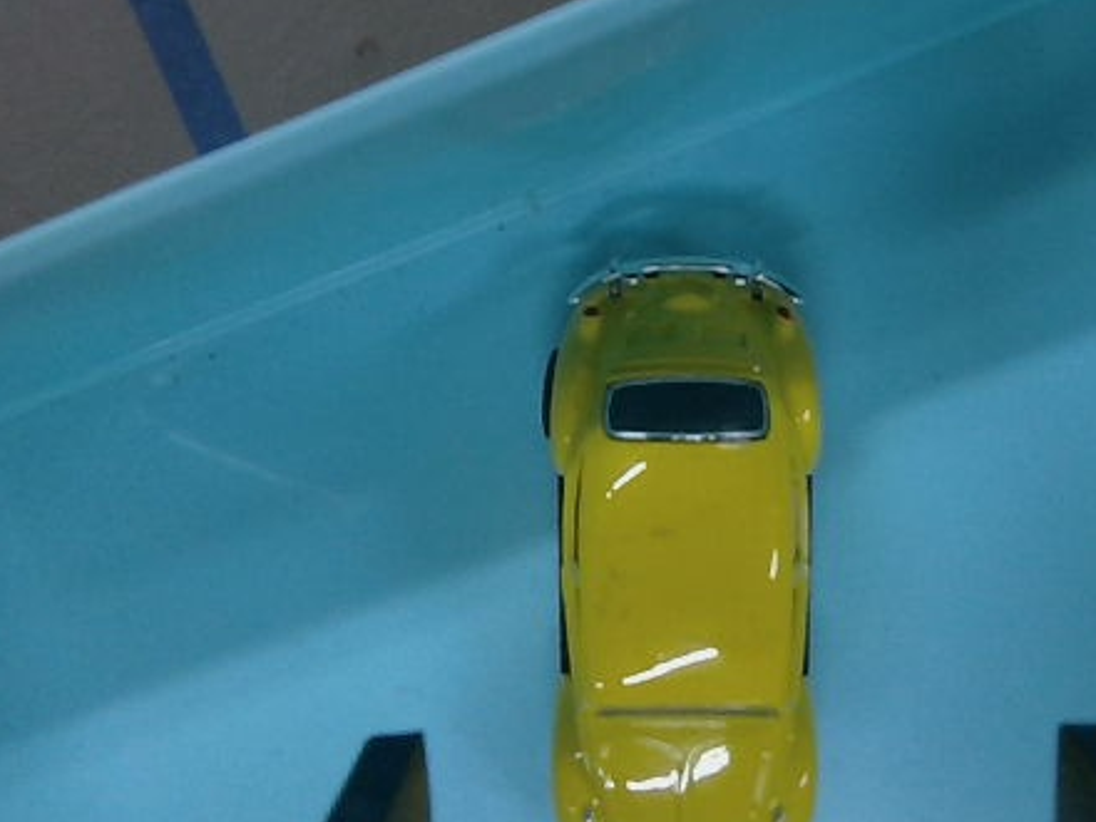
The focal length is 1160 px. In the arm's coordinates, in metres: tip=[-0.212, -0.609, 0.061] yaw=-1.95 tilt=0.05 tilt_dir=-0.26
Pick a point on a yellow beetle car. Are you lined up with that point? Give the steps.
Yellow beetle car: pixel (682, 413)
Going straight down, the gripper lands at: (726, 701)
Gap right in the image ≈ -0.006 m
Gap up in the image ≈ 0.047 m
Image right, in the arm's axes = (cos(yaw), sin(yaw)) = (cos(-1.95), sin(-1.95)) = (-0.370, -0.929)
Image up, in the arm's axes = (-sin(yaw), cos(yaw)) = (0.929, -0.370)
Move = gap right × image right + gap up × image up = -0.006 × (-0.370, -0.929) + 0.047 × (0.929, -0.370) = (0.046, -0.012) m
Goal = tip + move = (-0.212, -0.609) + (0.046, -0.012) = (-0.166, -0.621) m
Distance to move = √(0.046² + (-0.012)²) = 0.048 m
Lined up (within 0.02 m)? 0.048 ≥ 0.02, so no
